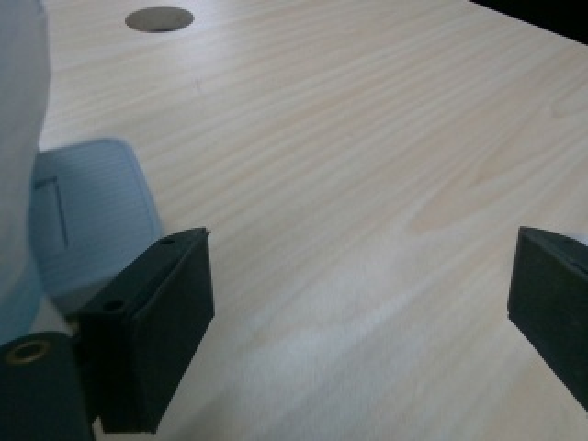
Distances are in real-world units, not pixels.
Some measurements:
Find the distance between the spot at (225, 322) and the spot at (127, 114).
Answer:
14.2 cm
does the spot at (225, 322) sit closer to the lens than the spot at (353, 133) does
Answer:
yes
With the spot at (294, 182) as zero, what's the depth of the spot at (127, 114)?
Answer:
3.2 cm
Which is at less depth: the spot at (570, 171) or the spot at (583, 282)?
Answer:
the spot at (583, 282)
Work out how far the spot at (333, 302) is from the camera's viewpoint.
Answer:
15.4 cm
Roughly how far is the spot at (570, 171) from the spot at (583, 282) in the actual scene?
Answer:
18.2 cm
